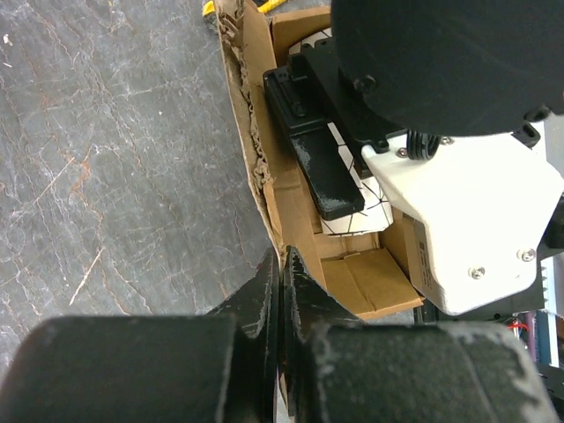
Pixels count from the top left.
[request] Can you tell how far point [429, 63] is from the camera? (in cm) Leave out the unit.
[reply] 6.2
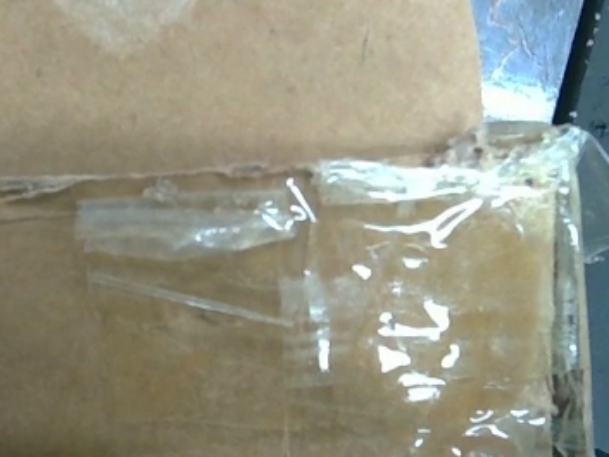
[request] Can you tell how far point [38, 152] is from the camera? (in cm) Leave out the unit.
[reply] 6.4
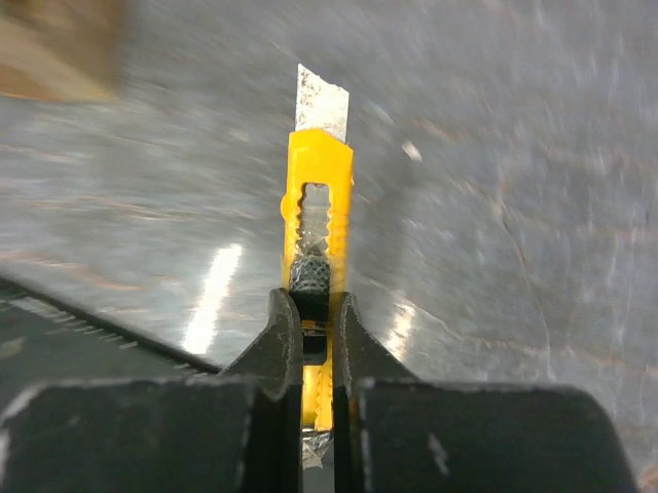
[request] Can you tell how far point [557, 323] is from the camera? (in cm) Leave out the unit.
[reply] 21.2
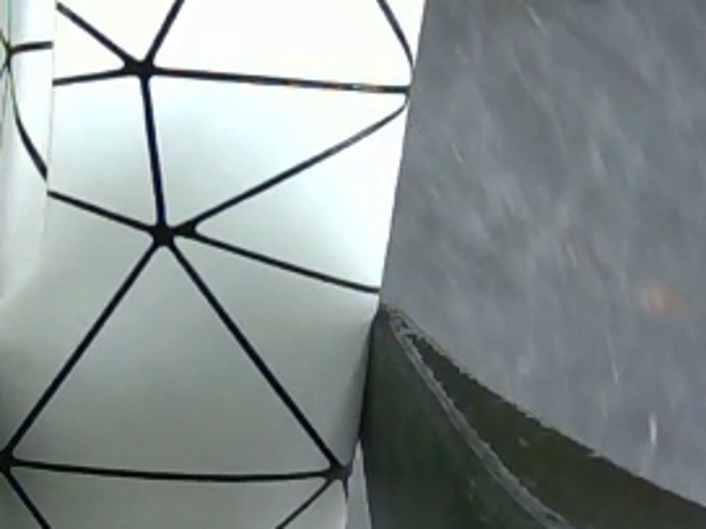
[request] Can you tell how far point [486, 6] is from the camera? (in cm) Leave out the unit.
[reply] 42.6
